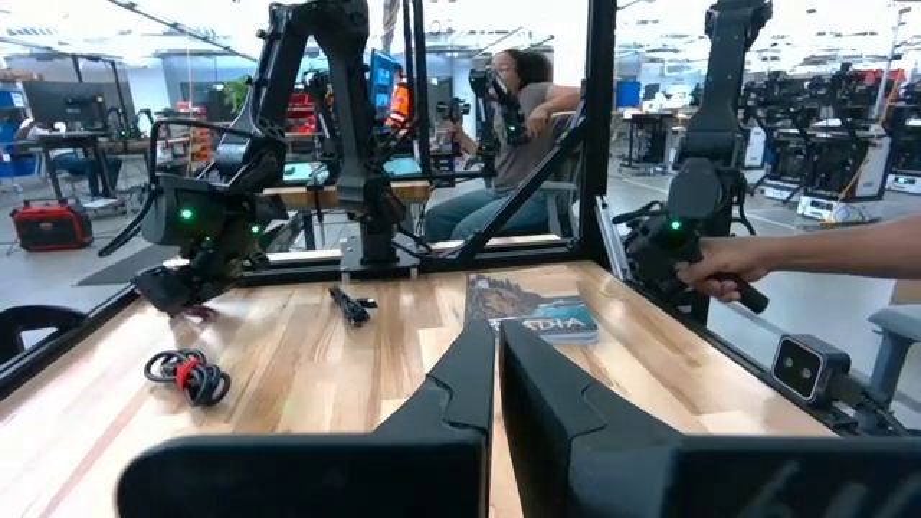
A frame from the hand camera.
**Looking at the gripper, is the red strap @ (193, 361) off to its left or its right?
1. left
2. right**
1

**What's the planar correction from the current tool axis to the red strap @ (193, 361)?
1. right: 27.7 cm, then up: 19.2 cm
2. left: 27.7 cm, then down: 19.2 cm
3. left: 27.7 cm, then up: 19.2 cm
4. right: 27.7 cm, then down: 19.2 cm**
2

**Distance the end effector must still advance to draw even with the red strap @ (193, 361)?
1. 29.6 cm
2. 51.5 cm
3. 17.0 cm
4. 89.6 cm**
1

